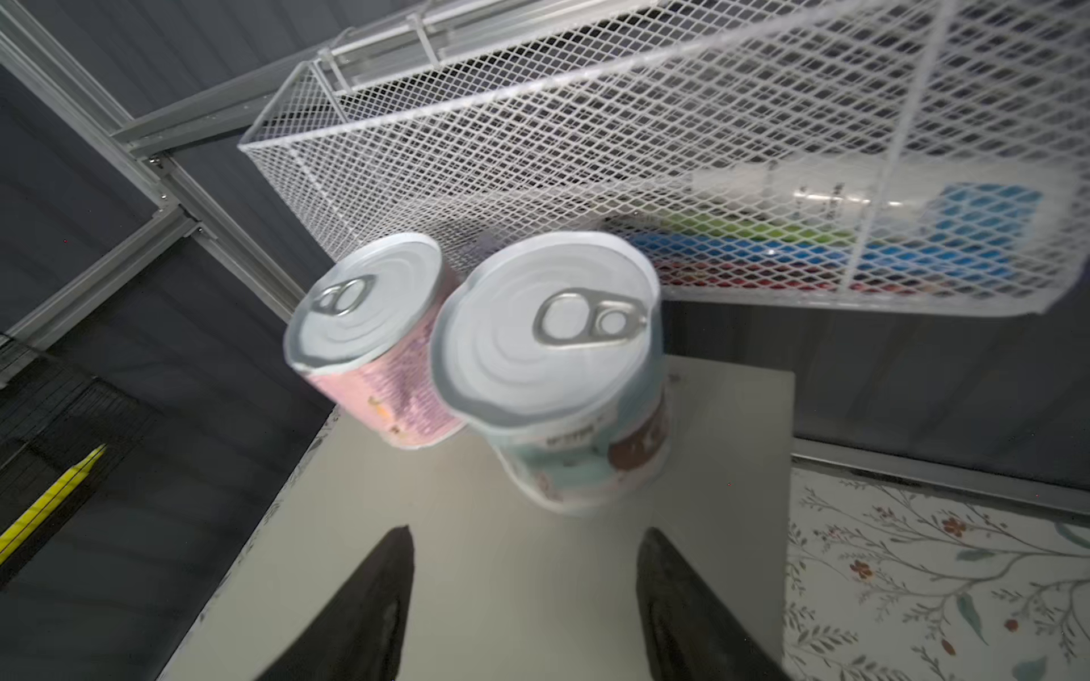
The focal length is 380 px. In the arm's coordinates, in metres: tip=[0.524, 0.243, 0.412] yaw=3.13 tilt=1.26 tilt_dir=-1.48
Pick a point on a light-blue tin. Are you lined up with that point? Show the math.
Light-blue tin: pixel (554, 359)
Spot straight below the gripper: (566, 594)
Gap right in the image: about 0.015 m (measured in the arm's xy plane; from this camera angle, the point appears left of the landing spot)
Gap up in the image: about 0.041 m
Image right, in the arm's axes = (cos(yaw), sin(yaw)) = (cos(3.13), sin(3.13)) = (-1.000, 0.012)
Image up, in the arm's axes = (-sin(yaw), cos(yaw)) = (-0.012, -1.000)
Move = gap right * image right + gap up * image up = 0.015 * (-1.000, 0.012) + 0.041 * (-0.012, -1.000) = (-0.015, -0.041) m
Target = tip + move = (0.524, 0.243) + (-0.015, -0.041) = (0.509, 0.202) m
Length of the move = sqrt((-0.015)^2 + (-0.041)^2) = 0.044 m
Lined up (within 0.02 m)? 0.044 >= 0.02, so no
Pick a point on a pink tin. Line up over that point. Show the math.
Pink tin: pixel (372, 336)
Spot straight below the gripper: (566, 594)
Gap right in the image: about -0.055 m
Gap up in the image: about 0.072 m
Image right, in the arm's axes = (cos(yaw), sin(yaw)) = (cos(3.13), sin(3.13)) = (-1.000, 0.012)
Image up, in the arm's axes = (-sin(yaw), cos(yaw)) = (-0.012, -1.000)
Move = gap right * image right + gap up * image up = -0.055 * (-1.000, 0.012) + 0.072 * (-0.012, -1.000) = (0.054, -0.073) m
Target = tip + move = (0.524, 0.243) + (0.054, -0.073) = (0.578, 0.170) m
Length of the move = sqrt(0.054^2 + (-0.073)^2) = 0.091 m
Lined up to begin with (within 0.02 m)? 0.091 >= 0.02, so no
